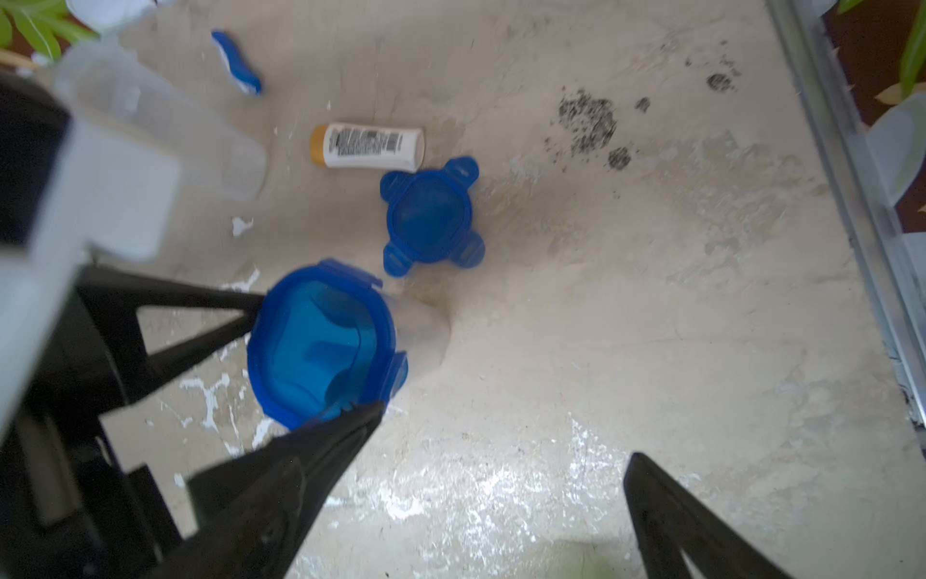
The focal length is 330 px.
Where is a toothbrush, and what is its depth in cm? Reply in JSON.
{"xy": [246, 79], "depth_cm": 37.8}
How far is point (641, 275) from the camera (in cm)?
27.2
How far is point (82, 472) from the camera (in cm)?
10.3
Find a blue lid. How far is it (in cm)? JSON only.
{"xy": [429, 218], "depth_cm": 31.5}
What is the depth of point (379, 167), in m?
0.326
